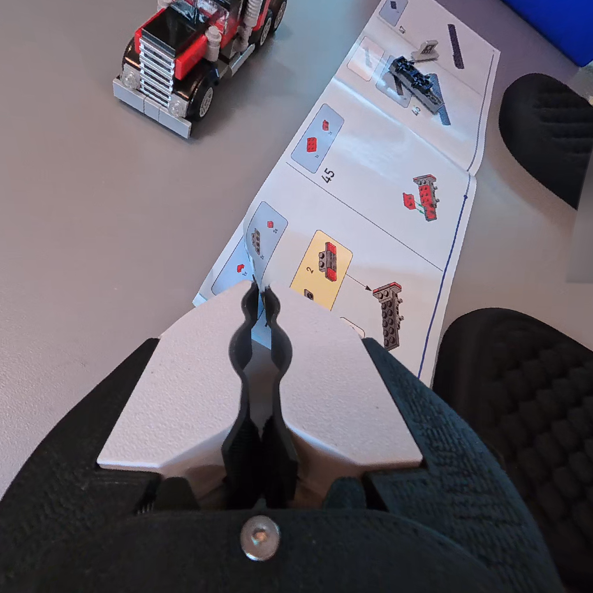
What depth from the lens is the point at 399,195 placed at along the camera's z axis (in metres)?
0.224

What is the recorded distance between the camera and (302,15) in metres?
0.253

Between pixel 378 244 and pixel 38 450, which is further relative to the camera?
pixel 378 244

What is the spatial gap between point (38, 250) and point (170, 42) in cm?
10.2

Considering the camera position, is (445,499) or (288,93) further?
(288,93)

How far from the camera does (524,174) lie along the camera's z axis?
0.299 meters

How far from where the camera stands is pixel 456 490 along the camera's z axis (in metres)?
0.061

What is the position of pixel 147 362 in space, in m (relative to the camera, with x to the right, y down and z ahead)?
(-0.040, 0.018, 0.083)

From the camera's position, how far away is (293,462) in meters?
0.071

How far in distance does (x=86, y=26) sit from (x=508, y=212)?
0.295 meters

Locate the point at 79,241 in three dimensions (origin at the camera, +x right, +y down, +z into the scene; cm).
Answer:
(-9.2, -2.2, 13.0)

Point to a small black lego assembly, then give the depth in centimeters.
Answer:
(413, 77), 26.4 centimeters

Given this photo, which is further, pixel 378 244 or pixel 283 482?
pixel 378 244

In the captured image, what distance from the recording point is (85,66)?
0.162 meters

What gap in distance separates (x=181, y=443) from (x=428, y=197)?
0.224 metres

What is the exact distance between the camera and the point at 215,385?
0.077 meters

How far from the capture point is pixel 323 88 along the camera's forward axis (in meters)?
0.234

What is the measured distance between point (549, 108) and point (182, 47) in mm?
317

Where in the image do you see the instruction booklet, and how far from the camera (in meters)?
(373, 188), 0.216 meters
